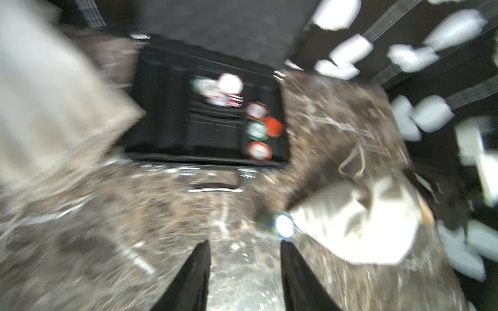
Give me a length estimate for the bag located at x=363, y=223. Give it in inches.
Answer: Approximately 7.7 inches.
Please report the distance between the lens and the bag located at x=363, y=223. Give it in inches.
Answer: Approximately 10.9 inches.
